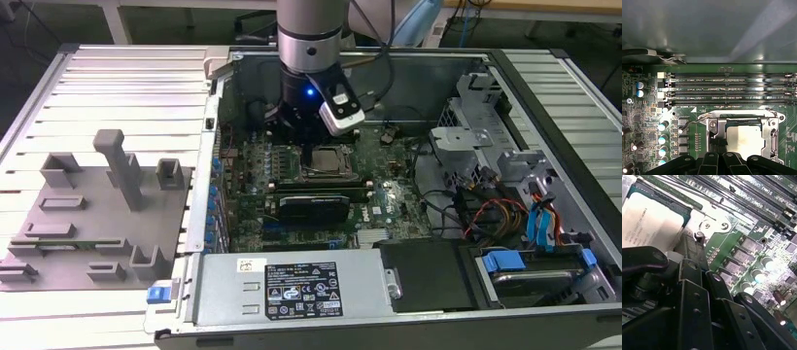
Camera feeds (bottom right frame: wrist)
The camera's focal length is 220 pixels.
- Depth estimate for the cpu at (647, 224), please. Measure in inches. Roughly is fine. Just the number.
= 6
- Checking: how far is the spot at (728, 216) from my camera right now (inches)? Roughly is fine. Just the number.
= 6
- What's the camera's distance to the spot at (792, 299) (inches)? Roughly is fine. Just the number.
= 8
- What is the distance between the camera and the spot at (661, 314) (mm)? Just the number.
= 82
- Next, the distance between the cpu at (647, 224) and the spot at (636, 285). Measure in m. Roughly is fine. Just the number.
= 0.06
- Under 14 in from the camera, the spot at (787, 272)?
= Yes
